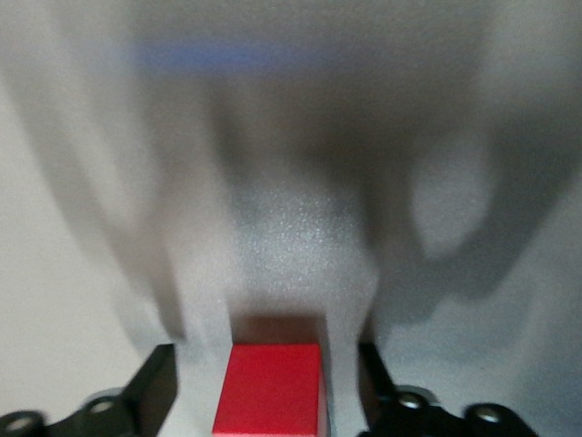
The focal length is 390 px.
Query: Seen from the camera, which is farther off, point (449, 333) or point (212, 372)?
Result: point (212, 372)
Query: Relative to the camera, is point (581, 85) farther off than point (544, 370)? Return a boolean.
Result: False
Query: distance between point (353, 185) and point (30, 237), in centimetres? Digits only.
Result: 12.0
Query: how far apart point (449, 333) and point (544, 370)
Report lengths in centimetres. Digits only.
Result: 4.7
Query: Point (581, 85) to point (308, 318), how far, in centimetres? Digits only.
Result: 11.4
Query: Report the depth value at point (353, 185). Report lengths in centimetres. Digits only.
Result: 11.5
